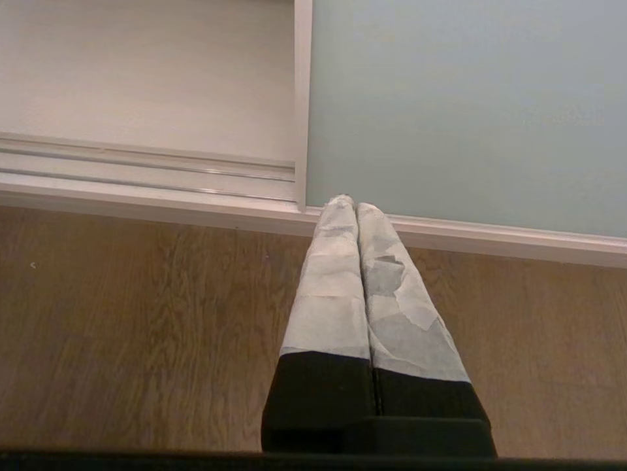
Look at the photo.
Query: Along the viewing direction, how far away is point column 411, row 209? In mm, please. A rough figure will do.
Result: 697 millimetres
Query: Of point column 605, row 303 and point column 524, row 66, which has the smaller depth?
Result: Point column 524, row 66
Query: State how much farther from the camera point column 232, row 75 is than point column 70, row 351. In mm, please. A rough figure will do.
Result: 173 millimetres
